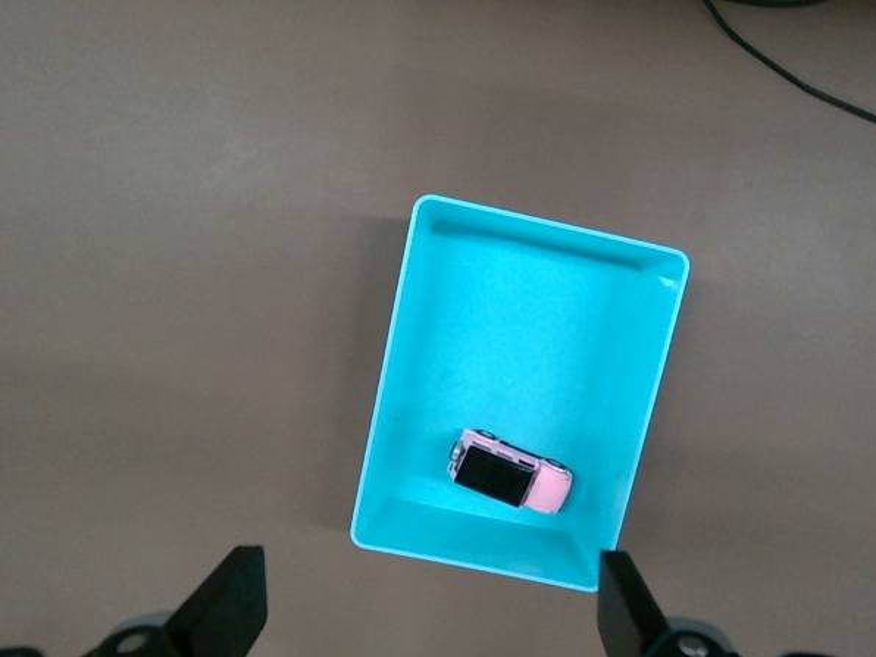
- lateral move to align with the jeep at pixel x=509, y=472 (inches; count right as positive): 1.9
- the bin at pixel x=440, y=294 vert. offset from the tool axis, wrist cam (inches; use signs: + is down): -2.8
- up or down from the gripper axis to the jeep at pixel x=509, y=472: down
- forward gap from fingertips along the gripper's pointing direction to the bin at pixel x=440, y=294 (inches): 16.8
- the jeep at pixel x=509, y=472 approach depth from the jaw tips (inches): 15.1
